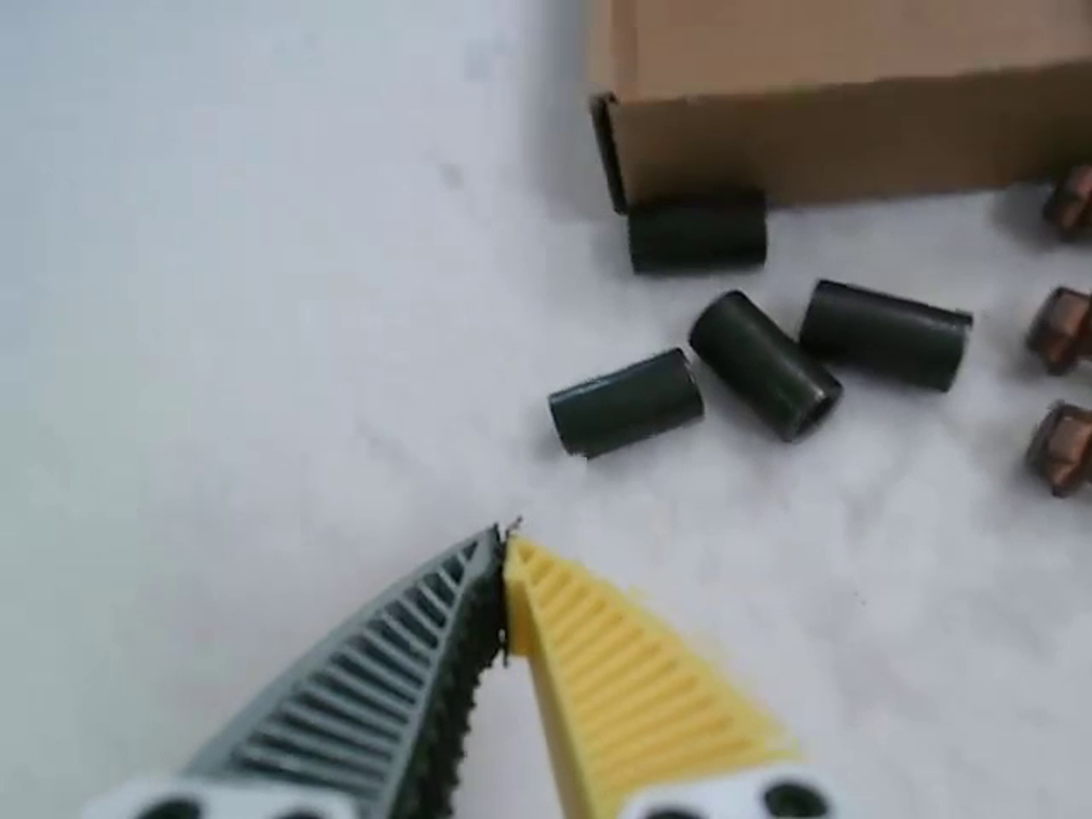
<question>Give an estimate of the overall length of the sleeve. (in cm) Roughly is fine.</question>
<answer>3</answer>
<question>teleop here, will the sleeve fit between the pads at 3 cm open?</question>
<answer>Yes.</answer>
